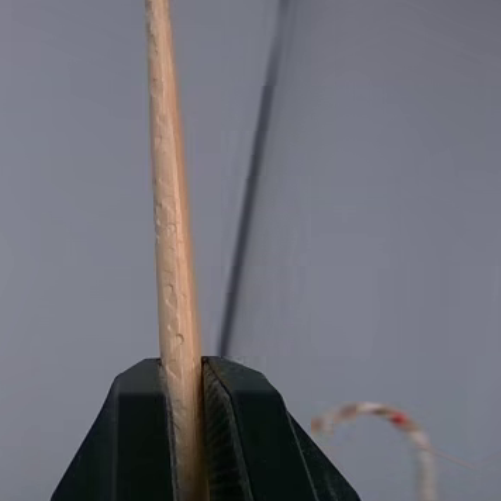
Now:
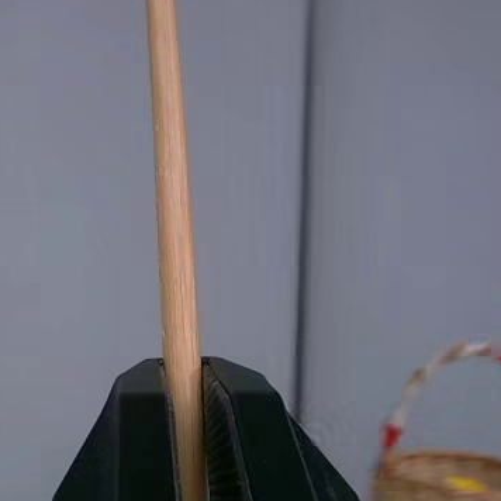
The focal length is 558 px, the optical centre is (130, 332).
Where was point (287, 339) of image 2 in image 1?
hidden
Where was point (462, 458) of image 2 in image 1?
out of view
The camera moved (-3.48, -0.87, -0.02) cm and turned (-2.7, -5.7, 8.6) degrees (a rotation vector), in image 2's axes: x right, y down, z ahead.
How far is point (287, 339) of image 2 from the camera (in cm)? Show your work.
In image 1: hidden, so can't triangulate
Estimated depth ~ 93.4 cm
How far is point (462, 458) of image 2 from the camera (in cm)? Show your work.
In image 1: out of view, so can't triangulate
Estimated depth ~ 70.9 cm
